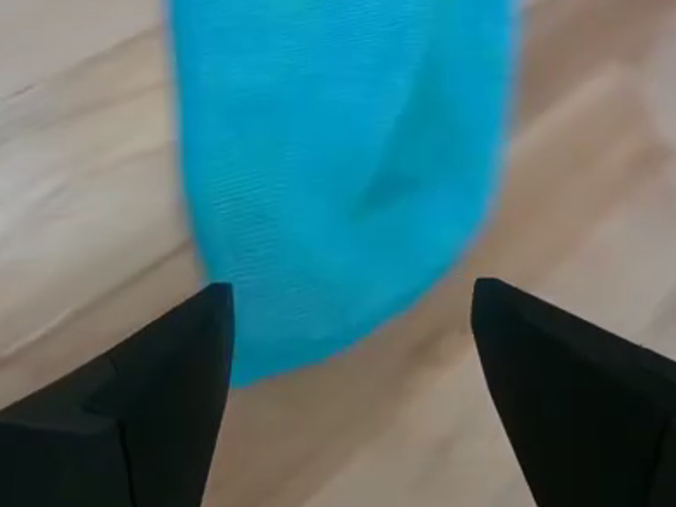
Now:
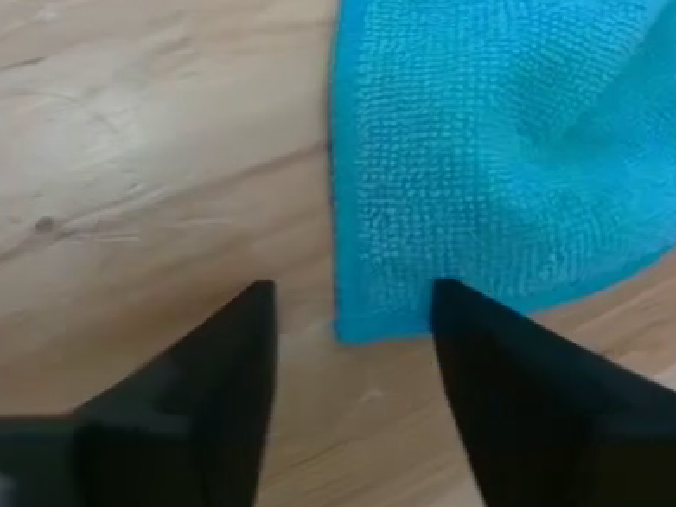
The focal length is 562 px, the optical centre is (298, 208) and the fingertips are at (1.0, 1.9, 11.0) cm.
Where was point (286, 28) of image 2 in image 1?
[138, 156]
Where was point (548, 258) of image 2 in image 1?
[368, 284]
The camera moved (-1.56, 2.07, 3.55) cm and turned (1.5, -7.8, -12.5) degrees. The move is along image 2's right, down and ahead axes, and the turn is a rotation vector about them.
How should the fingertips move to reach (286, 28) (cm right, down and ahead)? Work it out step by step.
In image 1: (138, 156)
Lens distortion: small
Without the rotation = (138, 156) rotated by (-1.5, 7.8, 12.5) degrees = (231, 148)
Shift in y = 148 − 28 = 120 px
Pixels from centre = 148 − 208 = -60 px
Depth = (focal length × move down − pixels from centre × move ahead) / shift = (562 × 2.07 − (-60) × 3.55) / 120 = (1163.34 − (-213)) / 120 = 1376.34 / 120 = 11.5 cm
Right of the camera = (x − centre x) × depth / focal length = (286 − 298) × 11.5 / 562 = -0.2 cm
Down from the camera = (y − centre y) × depth / focal length = (28 − 208) × 11.5 / 562 = -3.7 cm
Offset = (right, down, depth) − fingertips = (-0.2, -3.7, 11.5) − (1.0, 1.9, 11.0) = (-1.2, -5.6, 0.5) cm
Between the fingers? no
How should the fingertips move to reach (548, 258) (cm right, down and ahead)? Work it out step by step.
In image 1: (368, 284)
Lens distortion: small
Without the rotation = (368, 284) rotated by (-1.5, 7.8, 12.5) degrees = (427, 323)
Shift in x = 427 − 548 = -121 px
Pixels from centre = 427 − 298 = 129 px
Depth = (focal length × move right − pixels from centre × move ahead) / shift = (562 × (-1.56) − 129 × 3.55) / (-121) = (-876.72 − 457.95) / (-121) = -1334.67 / (-121) = 11.0 cm
Right of the camera = (x − centre x) × depth / focal length = (548 − 298) × 11.0 / 562 = 4.9 cm
Down from the camera = (y − centre y) × depth / focal length = (258 − 208) × 11.0 / 562 = 1.0 cm
Offset = (right, down, depth) − fingertips = (4.9, 1.0, 11.0) − (1.0, 1.9, 11.0) = (3.9, -0.9, 0.0) cm
Between the fingers? maybe
